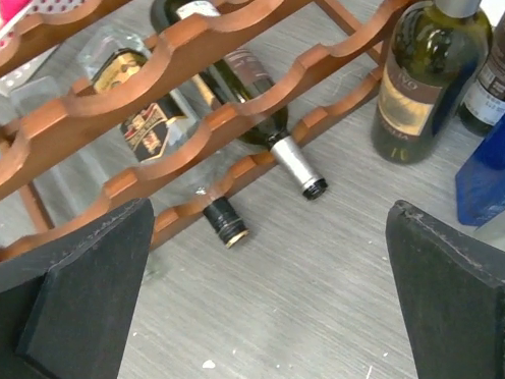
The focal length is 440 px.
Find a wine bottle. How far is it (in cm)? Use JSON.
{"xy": [435, 67], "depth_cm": 32.5}
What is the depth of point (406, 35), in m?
0.329
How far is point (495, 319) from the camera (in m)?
0.076
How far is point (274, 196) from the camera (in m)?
0.489
